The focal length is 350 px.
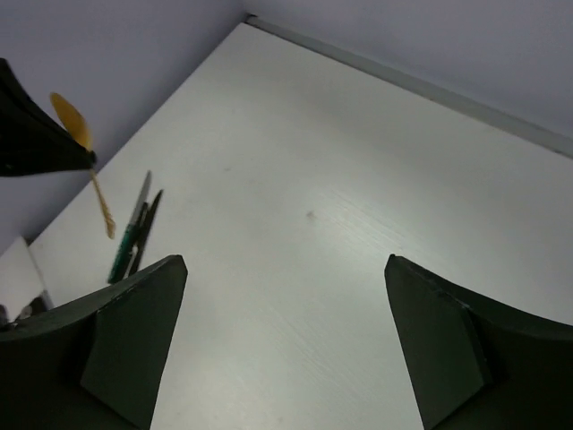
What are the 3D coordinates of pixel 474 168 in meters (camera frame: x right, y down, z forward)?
(0.260, -0.061, 0.478)

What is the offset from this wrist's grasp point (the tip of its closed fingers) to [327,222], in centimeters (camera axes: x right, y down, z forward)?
(6.5, -0.7, 37.3)

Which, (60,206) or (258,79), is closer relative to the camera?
(258,79)

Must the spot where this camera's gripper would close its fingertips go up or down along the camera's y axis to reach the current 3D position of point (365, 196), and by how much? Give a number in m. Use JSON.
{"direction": "up", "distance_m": 0.046}

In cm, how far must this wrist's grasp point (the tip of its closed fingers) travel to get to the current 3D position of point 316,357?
34.3

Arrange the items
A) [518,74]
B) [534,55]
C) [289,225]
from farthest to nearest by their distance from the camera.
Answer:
[289,225], [518,74], [534,55]

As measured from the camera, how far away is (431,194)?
1.588ft

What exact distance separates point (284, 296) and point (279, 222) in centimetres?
11.6

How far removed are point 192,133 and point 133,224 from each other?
212mm

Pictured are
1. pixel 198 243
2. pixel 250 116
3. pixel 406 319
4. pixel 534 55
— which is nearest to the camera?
pixel 406 319

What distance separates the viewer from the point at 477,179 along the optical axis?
47.0 centimetres

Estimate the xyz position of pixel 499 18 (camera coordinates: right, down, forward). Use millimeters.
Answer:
(241, -218, 389)

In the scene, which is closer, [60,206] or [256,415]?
[256,415]

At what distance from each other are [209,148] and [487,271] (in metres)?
0.502

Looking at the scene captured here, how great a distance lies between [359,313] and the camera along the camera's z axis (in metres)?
0.452

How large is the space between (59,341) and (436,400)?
0.317ft

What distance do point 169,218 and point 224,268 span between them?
16.1 cm

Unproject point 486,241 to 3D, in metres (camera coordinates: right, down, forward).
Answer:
(0.252, 0.035, 0.435)

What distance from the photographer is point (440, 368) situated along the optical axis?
9.5 centimetres

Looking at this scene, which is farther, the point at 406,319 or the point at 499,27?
the point at 499,27

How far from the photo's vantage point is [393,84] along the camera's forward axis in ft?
1.928

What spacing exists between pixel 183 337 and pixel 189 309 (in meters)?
0.041

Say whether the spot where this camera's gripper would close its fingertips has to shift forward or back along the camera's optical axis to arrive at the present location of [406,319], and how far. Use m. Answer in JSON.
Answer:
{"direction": "back", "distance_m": 0.026}

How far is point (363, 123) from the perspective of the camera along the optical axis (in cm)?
57.4

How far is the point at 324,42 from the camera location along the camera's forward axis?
26.53 inches

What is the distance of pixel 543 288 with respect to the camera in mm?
393

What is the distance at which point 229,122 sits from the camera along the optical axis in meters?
0.686
